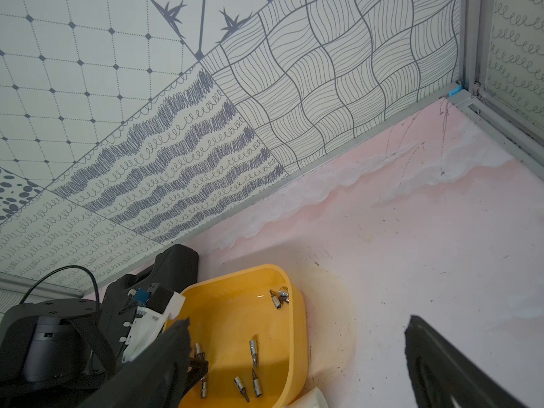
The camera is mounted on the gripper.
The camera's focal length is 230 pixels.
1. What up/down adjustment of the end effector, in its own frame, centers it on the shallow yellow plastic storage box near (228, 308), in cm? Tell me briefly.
Move the gripper 25.7cm down.
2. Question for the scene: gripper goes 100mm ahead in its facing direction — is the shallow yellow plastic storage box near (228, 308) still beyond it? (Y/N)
Y.
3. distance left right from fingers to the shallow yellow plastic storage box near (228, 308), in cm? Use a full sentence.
To be in line with the shallow yellow plastic storage box near (228, 308), the fingertips should slide 12.1cm left.
